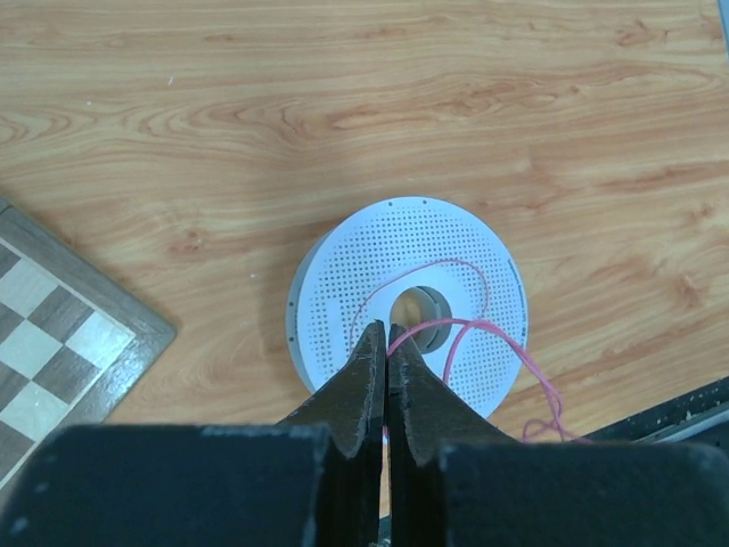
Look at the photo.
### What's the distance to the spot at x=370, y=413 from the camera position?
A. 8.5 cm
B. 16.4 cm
A

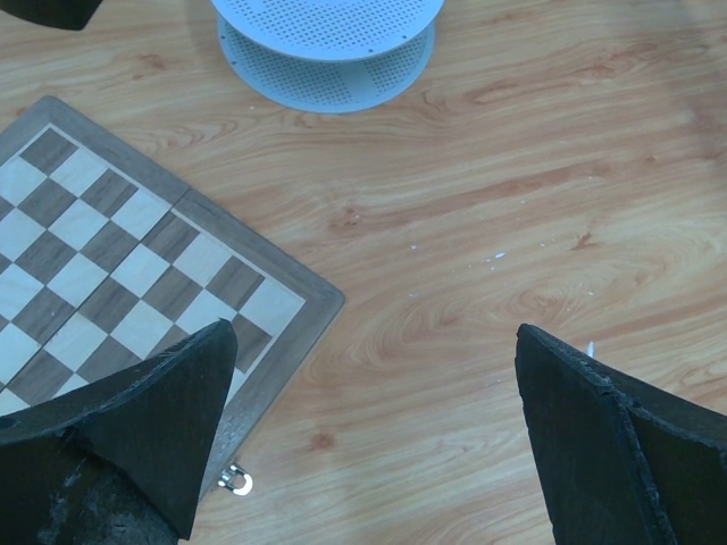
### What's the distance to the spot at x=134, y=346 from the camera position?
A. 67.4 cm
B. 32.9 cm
B

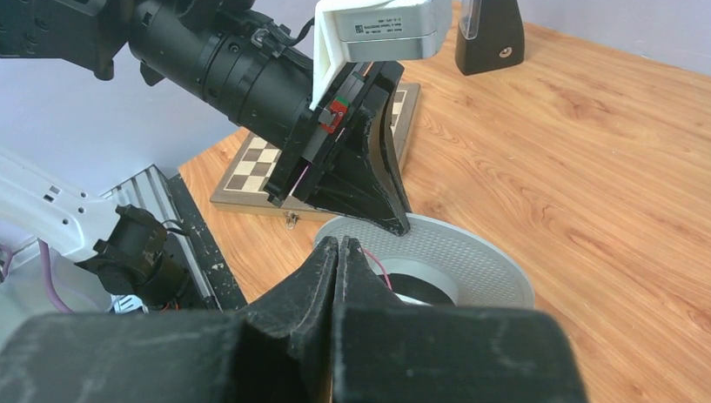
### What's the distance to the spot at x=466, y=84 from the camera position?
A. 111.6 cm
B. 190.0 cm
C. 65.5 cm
C

